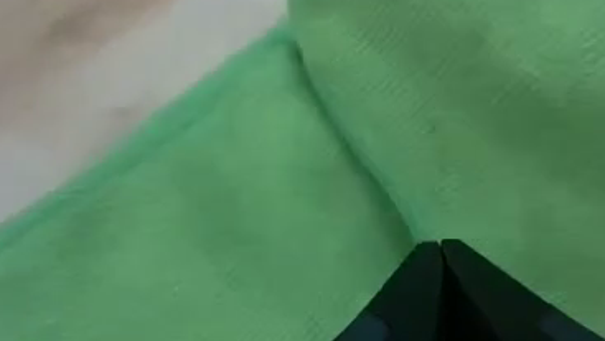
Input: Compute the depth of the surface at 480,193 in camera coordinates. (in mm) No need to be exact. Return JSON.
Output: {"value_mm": 137}
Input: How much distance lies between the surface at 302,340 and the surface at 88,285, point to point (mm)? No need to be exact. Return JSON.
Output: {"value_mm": 52}
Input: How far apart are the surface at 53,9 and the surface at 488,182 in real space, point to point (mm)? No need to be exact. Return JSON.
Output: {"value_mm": 127}
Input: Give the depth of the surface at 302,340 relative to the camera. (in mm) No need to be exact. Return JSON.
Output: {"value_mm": 138}
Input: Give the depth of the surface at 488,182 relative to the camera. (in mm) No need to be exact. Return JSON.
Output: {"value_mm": 135}
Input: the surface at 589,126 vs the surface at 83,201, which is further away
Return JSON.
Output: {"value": "surface at 83,201"}
